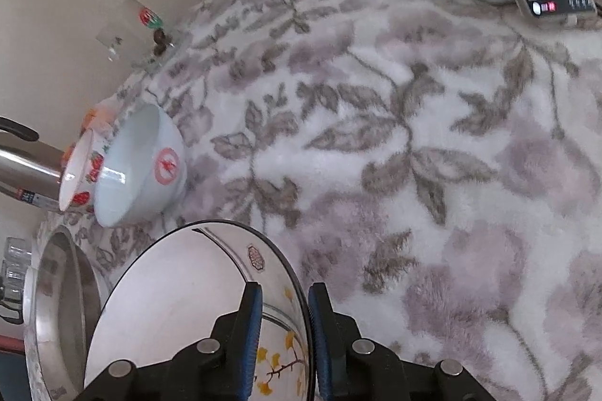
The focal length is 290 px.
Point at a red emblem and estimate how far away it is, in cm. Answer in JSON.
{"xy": [169, 163], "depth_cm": 20.1}
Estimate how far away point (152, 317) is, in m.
0.187
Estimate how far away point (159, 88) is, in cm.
34.3
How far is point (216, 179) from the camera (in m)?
0.217
